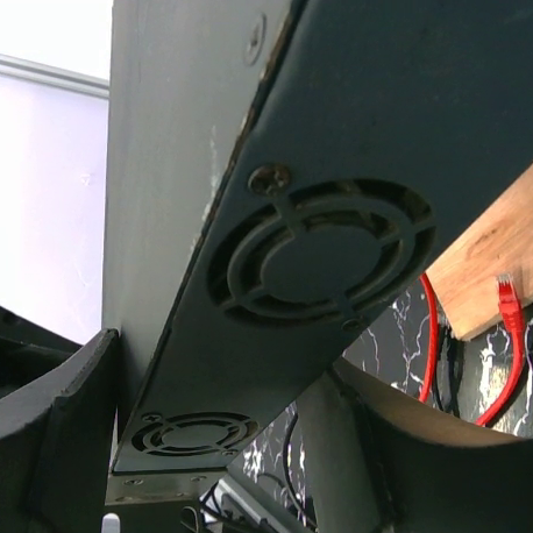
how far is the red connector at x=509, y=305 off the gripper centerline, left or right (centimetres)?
Approximately 21.6 cm to the right.
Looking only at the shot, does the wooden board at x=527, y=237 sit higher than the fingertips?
Yes.
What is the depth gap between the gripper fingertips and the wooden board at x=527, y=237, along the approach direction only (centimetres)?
Roughly 15.3 cm ahead of the tips.
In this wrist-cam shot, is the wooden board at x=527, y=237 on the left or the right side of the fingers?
Pretty sure it's right.
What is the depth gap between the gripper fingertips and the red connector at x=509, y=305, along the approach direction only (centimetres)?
Roughly 11.4 cm ahead of the tips.
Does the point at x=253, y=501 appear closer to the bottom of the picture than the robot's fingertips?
Yes.
